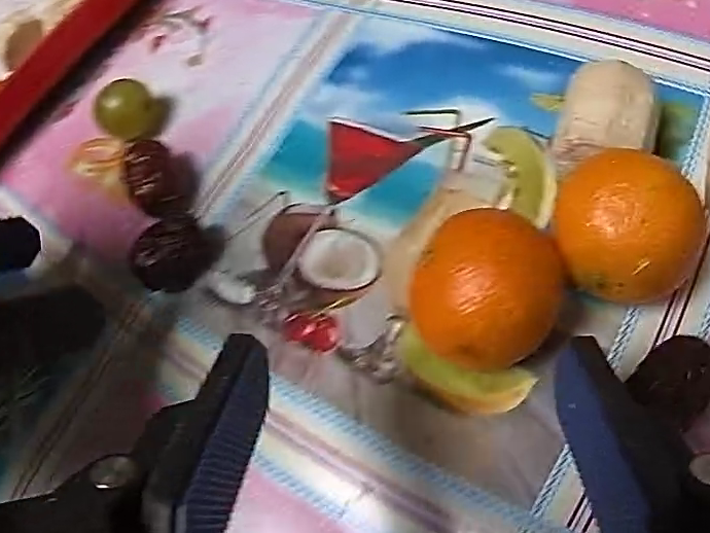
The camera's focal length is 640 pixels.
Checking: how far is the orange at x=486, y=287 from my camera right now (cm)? 13.2 cm.
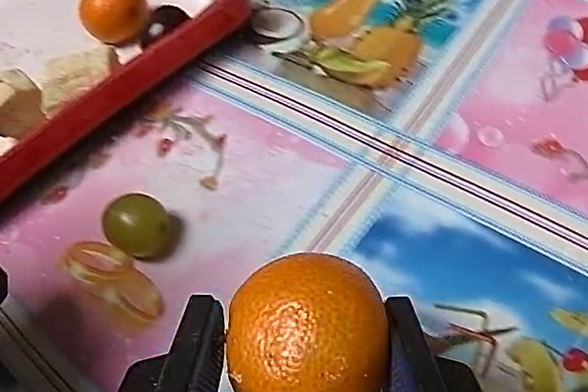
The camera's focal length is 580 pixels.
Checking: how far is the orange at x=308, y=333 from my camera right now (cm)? 10.3 cm.
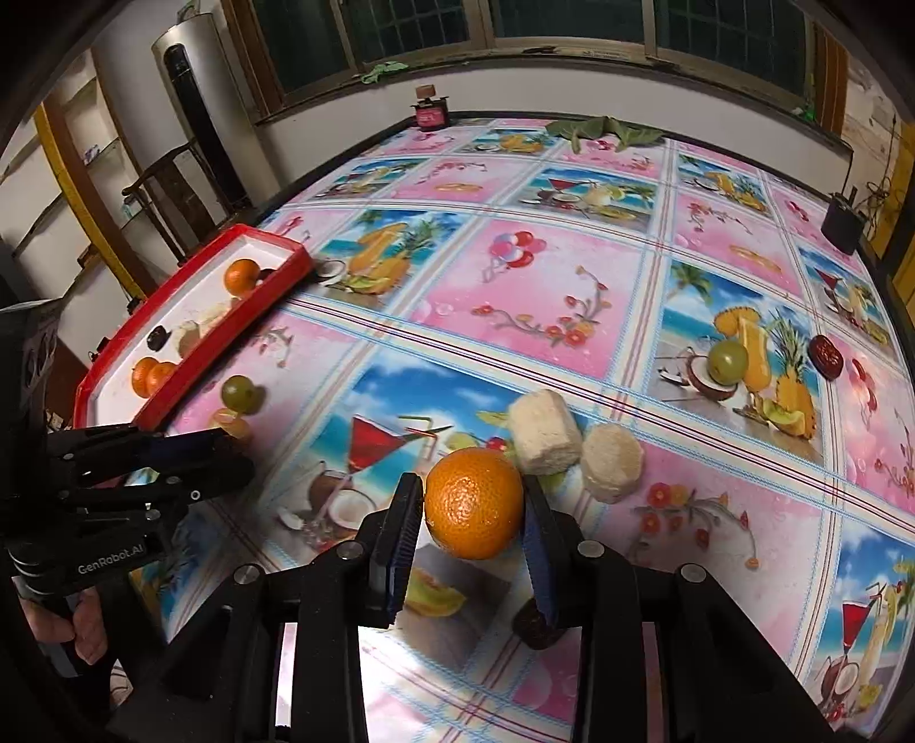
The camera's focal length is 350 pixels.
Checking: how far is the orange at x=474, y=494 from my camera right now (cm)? 10.3 cm.
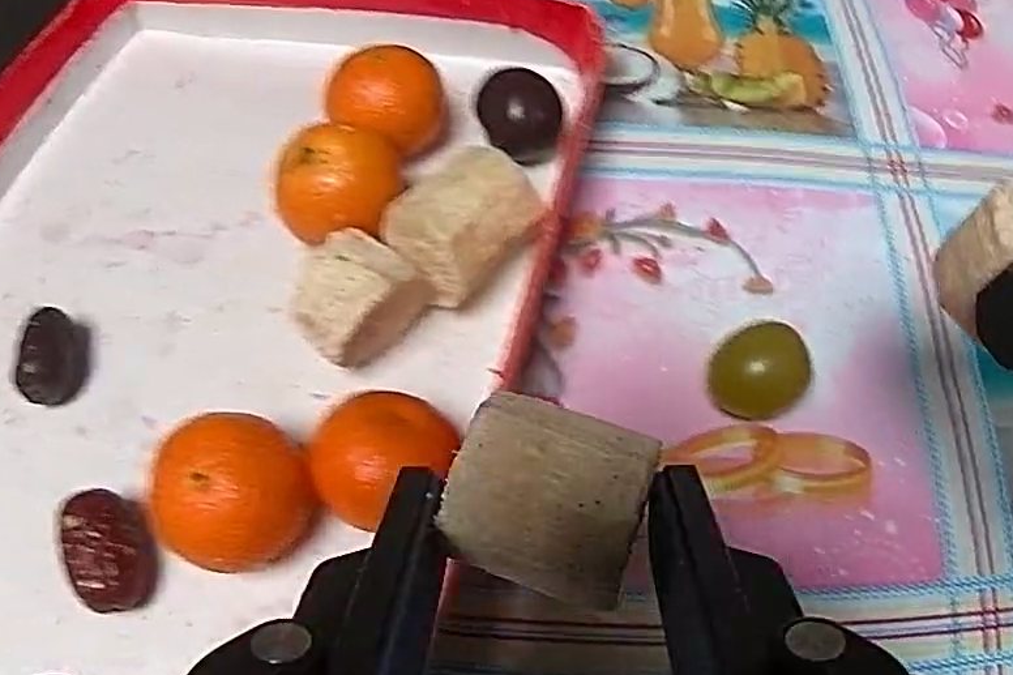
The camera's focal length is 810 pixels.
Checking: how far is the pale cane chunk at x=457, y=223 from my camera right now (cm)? 19.8 cm.
